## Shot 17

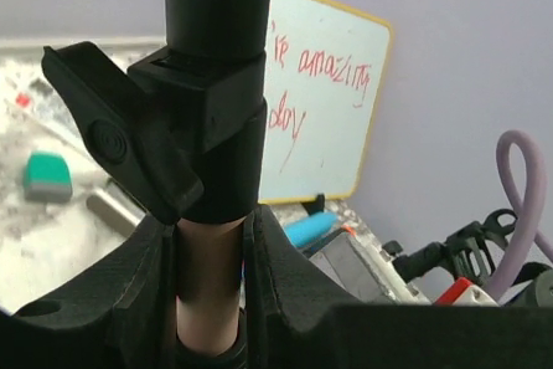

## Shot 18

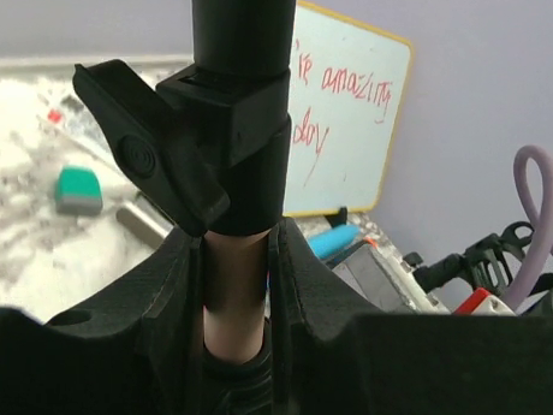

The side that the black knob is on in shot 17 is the left.
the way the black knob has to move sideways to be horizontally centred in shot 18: right.
